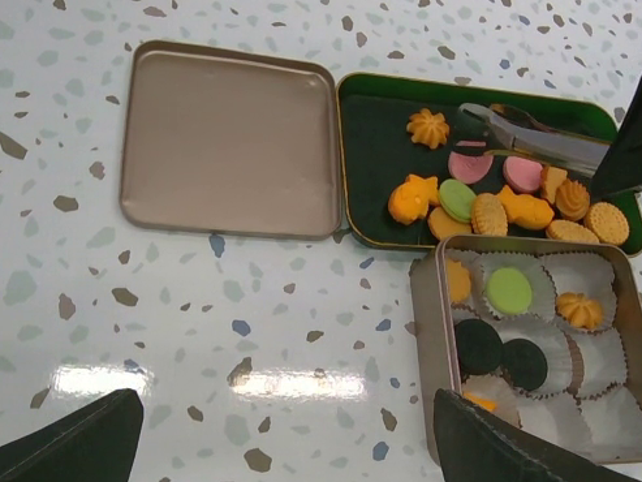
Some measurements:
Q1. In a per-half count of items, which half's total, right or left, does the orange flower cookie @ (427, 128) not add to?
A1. left

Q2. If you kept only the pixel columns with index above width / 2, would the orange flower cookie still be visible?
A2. yes

